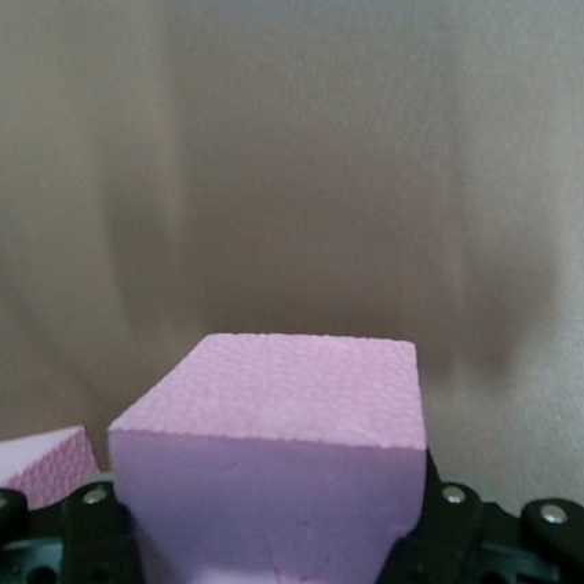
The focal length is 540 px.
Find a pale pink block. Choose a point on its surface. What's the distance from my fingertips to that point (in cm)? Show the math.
Where the fingertips would meet: at (300, 461), depth: about 16.4 cm
Pale pink block: at (269, 460), depth: about 9.6 cm
Forward = object depth - fingertip depth = 9.6 - 16.4 = -6.8 cm
Right of the fingertips: about -0.1 cm
Down from the fingertips: about -2.6 cm
Straight-line distance = sqrt(forward^2 + right^2 + down^2) = sqrt((-6.8)^2 + (-0.1)^2 + (-2.6)^2) = 7.3 cm
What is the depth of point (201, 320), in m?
0.18
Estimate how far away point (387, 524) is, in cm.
9.7
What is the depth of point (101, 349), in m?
0.20
